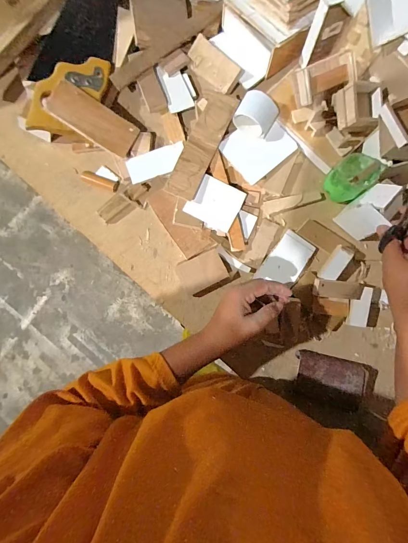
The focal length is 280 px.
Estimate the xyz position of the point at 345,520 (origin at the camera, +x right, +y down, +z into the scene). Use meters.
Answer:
(0.112, 0.198, 0.223)

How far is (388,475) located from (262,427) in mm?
124

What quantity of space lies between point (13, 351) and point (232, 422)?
4.269 ft

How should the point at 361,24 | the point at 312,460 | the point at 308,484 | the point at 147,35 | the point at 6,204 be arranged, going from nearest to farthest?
the point at 308,484 → the point at 312,460 → the point at 361,24 → the point at 147,35 → the point at 6,204

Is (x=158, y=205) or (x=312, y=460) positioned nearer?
(x=312, y=460)

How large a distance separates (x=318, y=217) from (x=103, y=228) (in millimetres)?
364

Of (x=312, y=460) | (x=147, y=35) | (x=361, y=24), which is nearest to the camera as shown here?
(x=312, y=460)

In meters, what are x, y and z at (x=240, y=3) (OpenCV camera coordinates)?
(0.058, -0.429, 0.449)

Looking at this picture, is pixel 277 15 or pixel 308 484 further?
pixel 277 15

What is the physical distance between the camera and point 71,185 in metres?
0.486

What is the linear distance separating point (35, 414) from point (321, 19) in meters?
0.629

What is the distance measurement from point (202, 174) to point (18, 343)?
1233 millimetres

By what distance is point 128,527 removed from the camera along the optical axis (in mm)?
180

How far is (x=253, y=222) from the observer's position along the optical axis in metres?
0.470

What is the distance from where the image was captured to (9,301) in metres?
1.246

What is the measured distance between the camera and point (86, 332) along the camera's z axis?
4.140 ft

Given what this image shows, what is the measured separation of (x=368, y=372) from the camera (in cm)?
43.6

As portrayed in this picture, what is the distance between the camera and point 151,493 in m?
0.204

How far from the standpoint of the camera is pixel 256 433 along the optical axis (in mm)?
290

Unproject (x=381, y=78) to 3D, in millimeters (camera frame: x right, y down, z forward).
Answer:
(275, -299, 436)

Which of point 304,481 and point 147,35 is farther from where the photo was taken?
point 147,35

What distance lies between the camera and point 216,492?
21.7cm

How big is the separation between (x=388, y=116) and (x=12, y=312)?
4.776 ft
